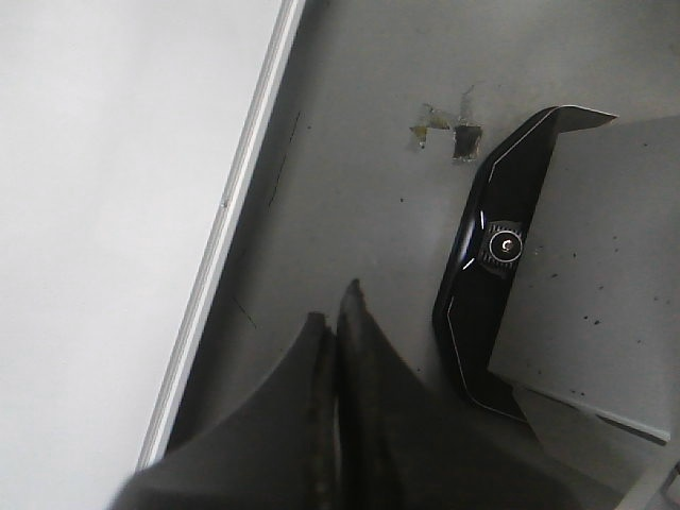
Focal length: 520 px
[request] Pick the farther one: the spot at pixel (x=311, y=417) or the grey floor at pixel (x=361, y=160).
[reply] The grey floor at pixel (x=361, y=160).
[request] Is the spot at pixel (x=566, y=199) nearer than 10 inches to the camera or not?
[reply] No.
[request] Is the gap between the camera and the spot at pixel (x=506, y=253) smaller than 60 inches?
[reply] Yes.
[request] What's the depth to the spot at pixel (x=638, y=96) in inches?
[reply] Roughly 36.9 inches.
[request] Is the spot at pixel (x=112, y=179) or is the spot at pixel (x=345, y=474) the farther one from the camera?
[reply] The spot at pixel (x=112, y=179).
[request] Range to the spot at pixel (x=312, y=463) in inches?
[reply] Roughly 2.5 inches.
